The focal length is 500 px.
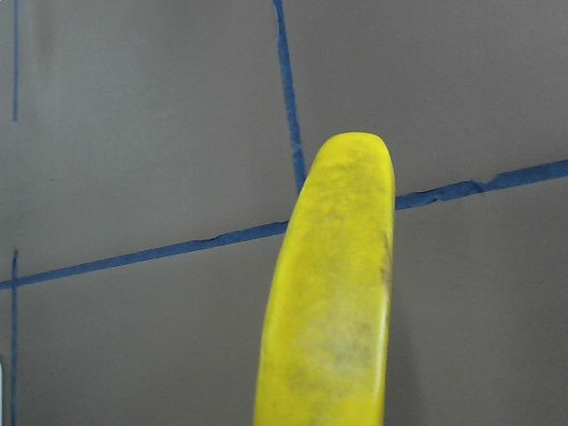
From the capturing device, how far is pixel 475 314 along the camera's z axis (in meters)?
0.318

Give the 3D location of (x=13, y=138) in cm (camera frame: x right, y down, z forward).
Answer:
(-34.6, -9.5, 62.3)

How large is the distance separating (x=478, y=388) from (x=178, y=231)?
10.88 inches

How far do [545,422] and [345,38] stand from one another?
29.5 centimetres

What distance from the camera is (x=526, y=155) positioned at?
0.313 m

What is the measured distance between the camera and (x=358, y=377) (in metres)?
0.122

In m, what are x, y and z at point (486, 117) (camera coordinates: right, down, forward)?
(0.132, -0.062, 0.328)

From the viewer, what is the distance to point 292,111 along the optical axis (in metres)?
0.406

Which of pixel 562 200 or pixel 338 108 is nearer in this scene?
pixel 562 200

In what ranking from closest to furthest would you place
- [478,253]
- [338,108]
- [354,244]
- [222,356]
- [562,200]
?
[354,244] < [562,200] < [478,253] < [338,108] < [222,356]

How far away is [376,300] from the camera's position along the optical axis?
0.437ft

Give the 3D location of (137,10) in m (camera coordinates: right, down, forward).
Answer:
(-0.156, -0.217, 0.523)

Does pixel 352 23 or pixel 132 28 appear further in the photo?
pixel 132 28

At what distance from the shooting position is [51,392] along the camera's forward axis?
20.56 inches

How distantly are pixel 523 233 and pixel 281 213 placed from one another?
0.572 feet

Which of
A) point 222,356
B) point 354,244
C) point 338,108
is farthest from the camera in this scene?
point 222,356

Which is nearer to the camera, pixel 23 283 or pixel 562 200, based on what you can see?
pixel 562 200

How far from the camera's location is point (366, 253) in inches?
5.55

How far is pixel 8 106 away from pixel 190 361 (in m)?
0.440

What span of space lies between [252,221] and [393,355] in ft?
0.502

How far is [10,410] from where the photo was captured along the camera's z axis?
1.825 ft

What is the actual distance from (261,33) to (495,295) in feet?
0.931

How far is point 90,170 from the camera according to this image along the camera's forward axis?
533mm
